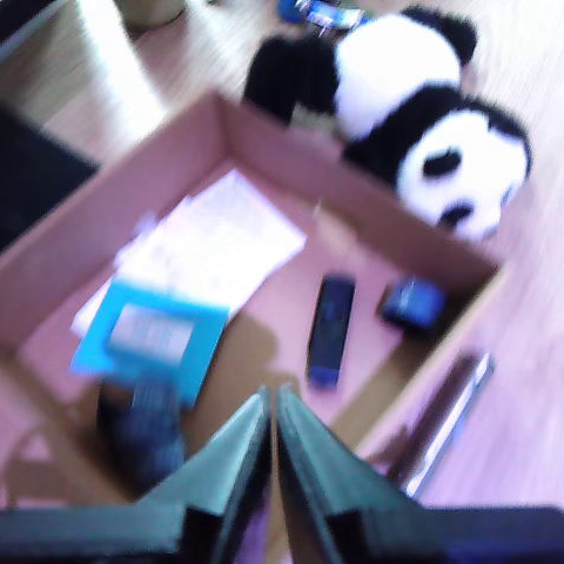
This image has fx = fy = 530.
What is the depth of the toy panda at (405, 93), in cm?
32.4
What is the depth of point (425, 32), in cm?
32.7
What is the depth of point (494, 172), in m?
0.298
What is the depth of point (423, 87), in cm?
31.6
